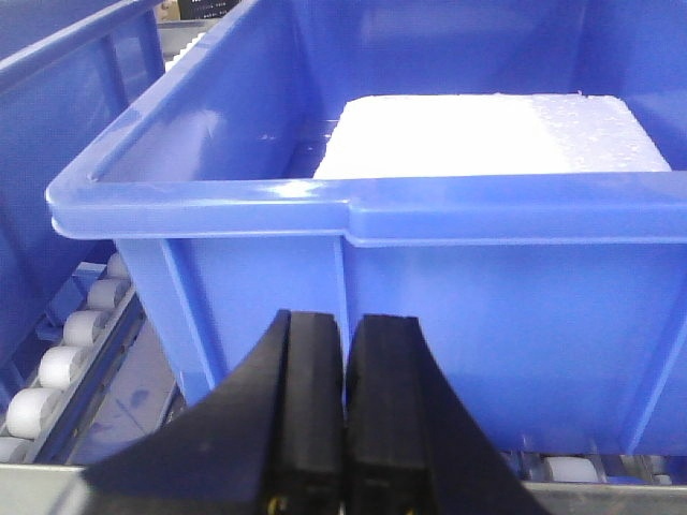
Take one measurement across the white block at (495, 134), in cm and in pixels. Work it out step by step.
True span ~ 24.0 cm
Opposite edges: (330, 138), (644, 131)
Apparent span = sqrt((644 - 330)**2 + (138 - 131)**2) = 314 px
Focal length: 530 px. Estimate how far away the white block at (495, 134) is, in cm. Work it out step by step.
Depth = focal length * true span / apparent span = 530 * 24.0 / 314 = 40.5 cm
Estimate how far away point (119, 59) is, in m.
0.496
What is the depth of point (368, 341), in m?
0.099
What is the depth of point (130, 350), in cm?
36.7
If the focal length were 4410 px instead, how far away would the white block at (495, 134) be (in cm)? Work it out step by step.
Depth = focal length * true span / apparent span = 4410 * 24.0 / 314 = 337.1 cm
